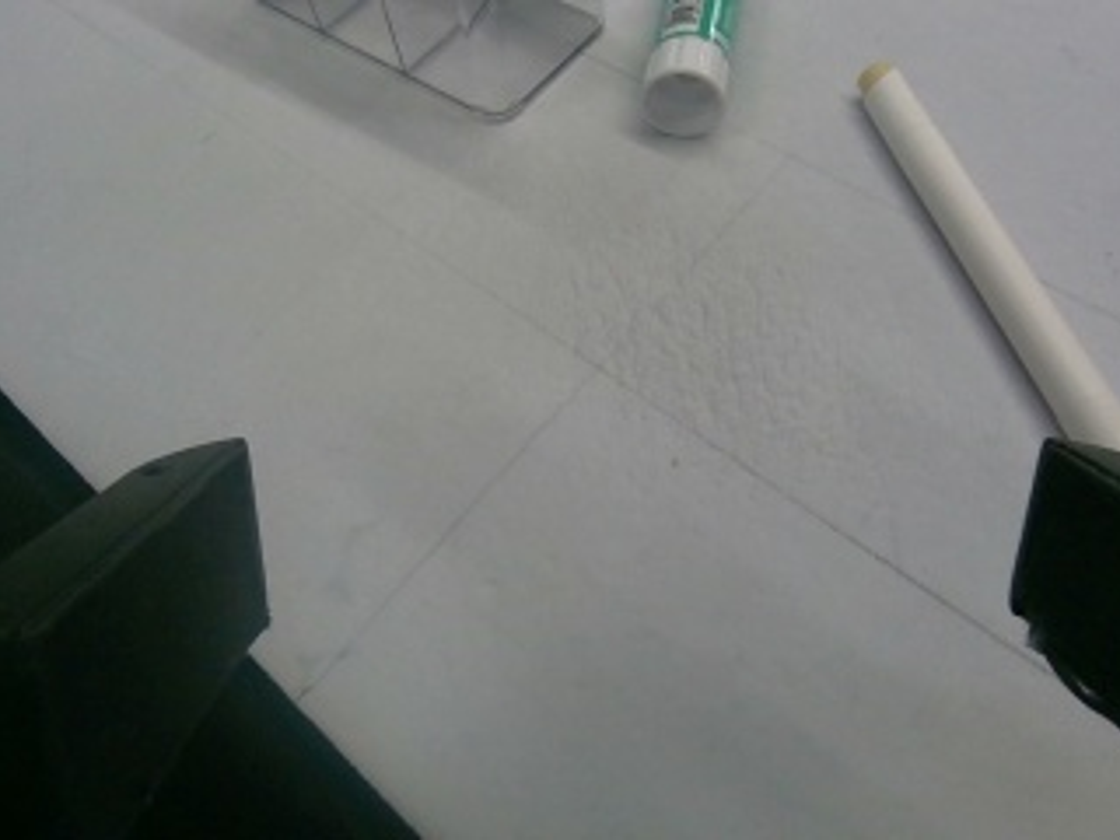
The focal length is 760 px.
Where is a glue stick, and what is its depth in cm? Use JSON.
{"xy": [687, 75], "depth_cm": 21.4}
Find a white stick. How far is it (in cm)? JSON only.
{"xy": [1093, 421], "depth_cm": 17.4}
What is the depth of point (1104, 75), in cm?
23.3
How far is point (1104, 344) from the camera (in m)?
0.19
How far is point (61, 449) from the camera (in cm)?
20.8
